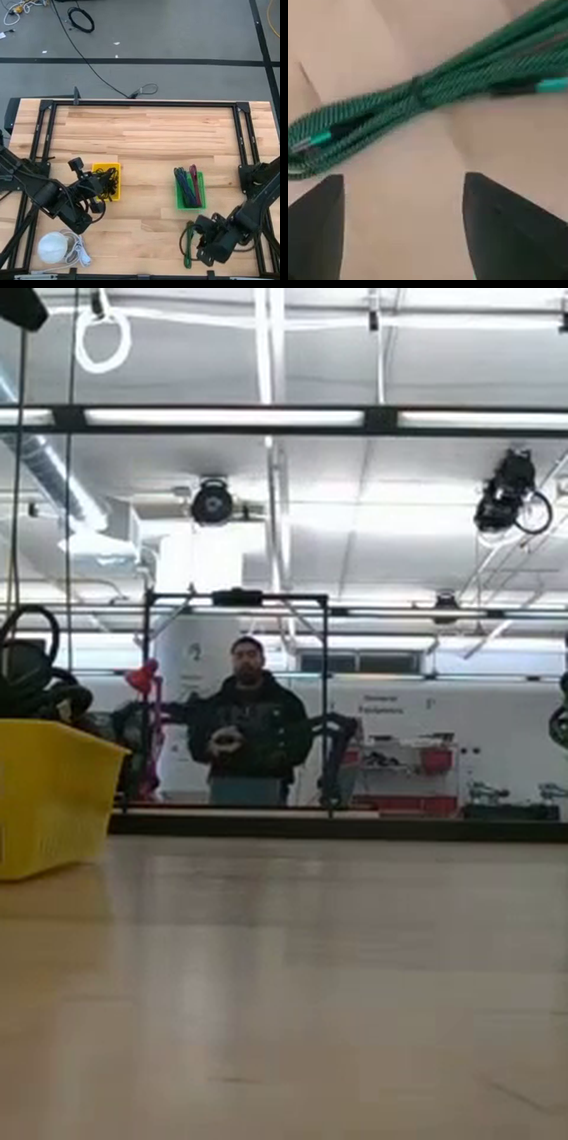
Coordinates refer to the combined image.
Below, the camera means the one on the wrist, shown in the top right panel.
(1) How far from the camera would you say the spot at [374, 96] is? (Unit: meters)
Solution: roughly 0.184 m
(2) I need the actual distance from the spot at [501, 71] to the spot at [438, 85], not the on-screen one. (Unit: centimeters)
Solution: roughly 2.6 cm
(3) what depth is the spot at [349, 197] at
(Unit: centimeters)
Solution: roughly 20.7 cm
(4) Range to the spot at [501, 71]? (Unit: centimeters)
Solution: roughly 16.4 cm
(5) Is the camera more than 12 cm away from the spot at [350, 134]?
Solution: yes
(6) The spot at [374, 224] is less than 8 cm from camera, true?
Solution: no
